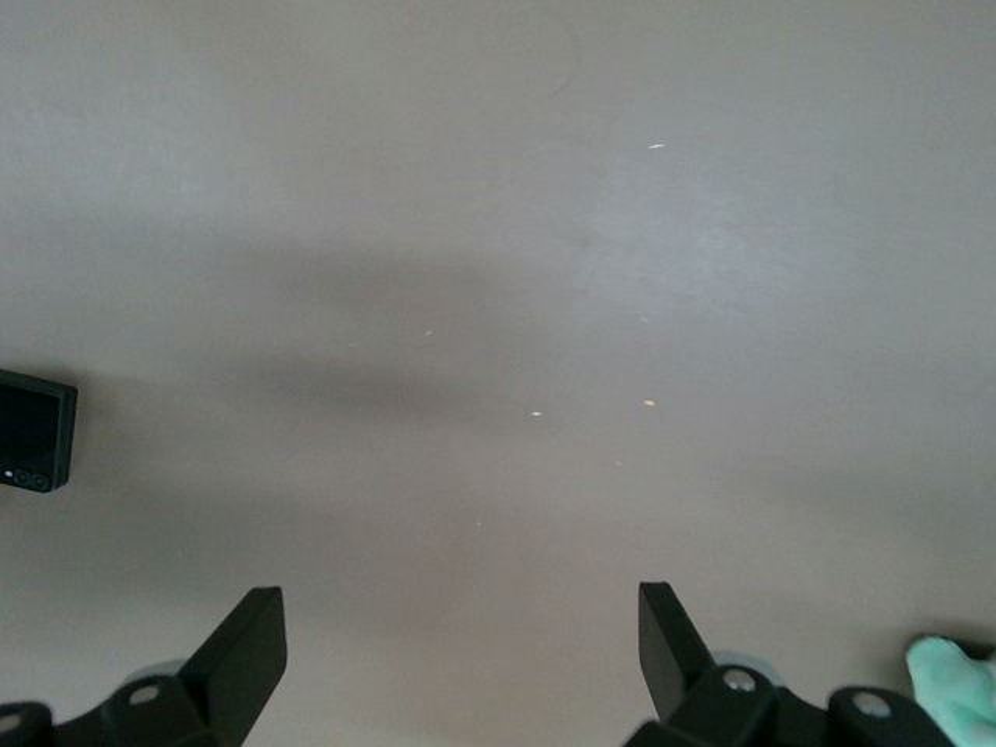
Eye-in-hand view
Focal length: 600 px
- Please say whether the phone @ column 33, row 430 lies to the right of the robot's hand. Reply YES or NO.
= NO
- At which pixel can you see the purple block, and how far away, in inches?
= Purple block not visible
